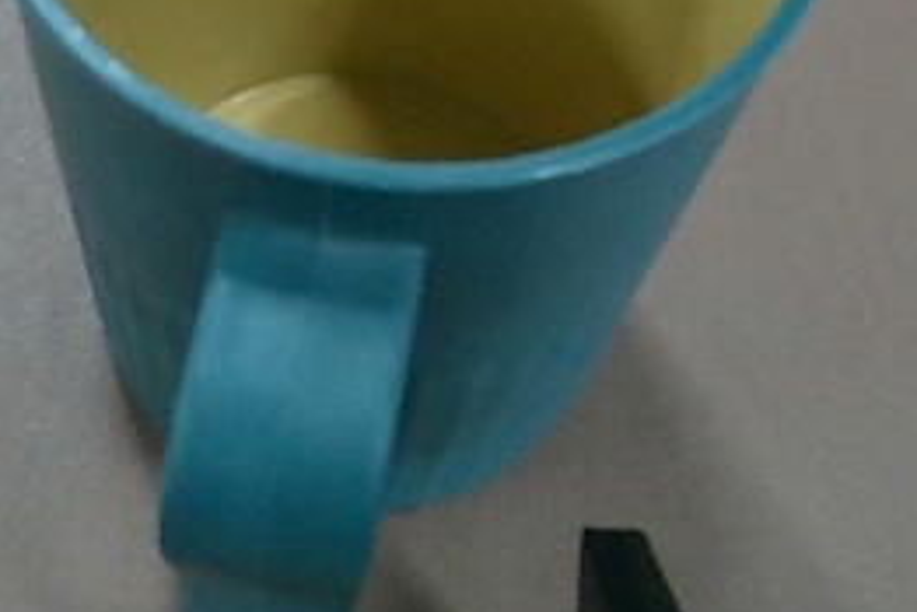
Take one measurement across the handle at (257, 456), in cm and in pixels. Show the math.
Real size ≈ 1.8 cm
Opposite edges: (169, 439), (386, 481)
Size in the image = √((386 - 169)² + (481 - 439)²) = 221 px
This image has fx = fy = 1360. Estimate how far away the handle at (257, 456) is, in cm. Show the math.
Depth = focal length · real size / size in the image = 1360 · 1.8 / 221 = 11.1 cm
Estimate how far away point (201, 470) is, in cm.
11.0
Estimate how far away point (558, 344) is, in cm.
14.6
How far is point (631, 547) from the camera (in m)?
0.15
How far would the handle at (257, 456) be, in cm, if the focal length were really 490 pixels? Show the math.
Depth = focal length · real size / size in the image = 490 · 1.8 / 221 = 4.0 cm
